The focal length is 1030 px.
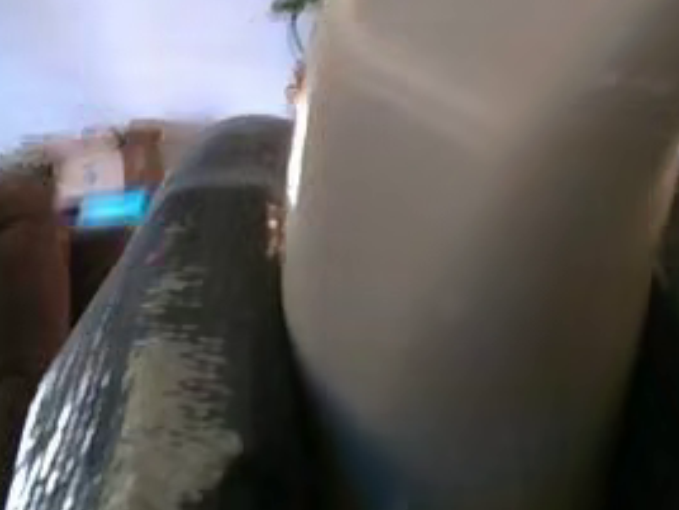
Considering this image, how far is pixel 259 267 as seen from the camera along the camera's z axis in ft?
0.20

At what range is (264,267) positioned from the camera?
0.204 ft

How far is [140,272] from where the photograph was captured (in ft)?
0.21

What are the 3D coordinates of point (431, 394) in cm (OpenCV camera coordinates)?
(0.5, 0.8, 5.9)

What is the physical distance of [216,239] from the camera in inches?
2.50

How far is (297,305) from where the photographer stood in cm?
6.1

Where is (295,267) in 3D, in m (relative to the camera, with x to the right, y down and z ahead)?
(-0.003, 0.001, 0.060)

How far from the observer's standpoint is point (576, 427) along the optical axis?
6.1 cm

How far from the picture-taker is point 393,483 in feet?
0.21

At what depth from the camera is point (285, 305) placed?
61 millimetres

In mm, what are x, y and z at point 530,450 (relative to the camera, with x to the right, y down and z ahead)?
(11, 11, 61)

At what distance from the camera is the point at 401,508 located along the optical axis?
0.209 feet
